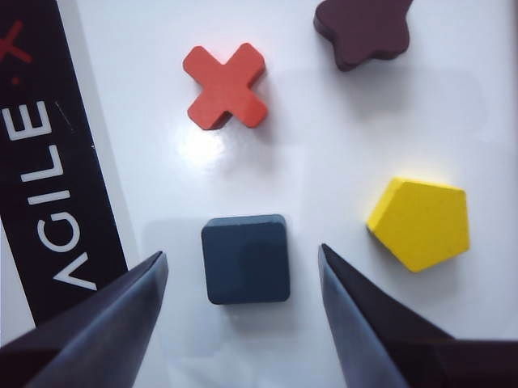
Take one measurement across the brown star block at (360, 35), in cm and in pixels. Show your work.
Actual size ≈ 3.0 cm
Opposite edges: (322, 35), (409, 35)
Apparent size = 409 − 322 = 87 px
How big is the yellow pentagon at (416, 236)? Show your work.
Actual size ≈ 3.4 cm
Opposite edges: (411, 270), (426, 181)
Apparent size = √((426 − 411)² + (270 − 181)²) = 90 px
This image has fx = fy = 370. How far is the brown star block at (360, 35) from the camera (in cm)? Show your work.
Depth = focal length × actual size ÷ apparent size = 370 × 3.0 ÷ 87 = 12.8 cm
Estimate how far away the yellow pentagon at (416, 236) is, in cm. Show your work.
Depth = focal length × actual size ÷ apparent size = 370 × 3.4 ÷ 90 = 14.0 cm
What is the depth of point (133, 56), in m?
0.14
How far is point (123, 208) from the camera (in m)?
0.19
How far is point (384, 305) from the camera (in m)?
0.08
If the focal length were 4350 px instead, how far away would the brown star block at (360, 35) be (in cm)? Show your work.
Depth = focal length × actual size ÷ apparent size = 4350 × 3.0 ÷ 87 = 150.0 cm
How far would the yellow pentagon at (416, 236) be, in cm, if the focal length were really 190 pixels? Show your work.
Depth = focal length × actual size ÷ apparent size = 190 × 3.4 ÷ 90 = 7.2 cm
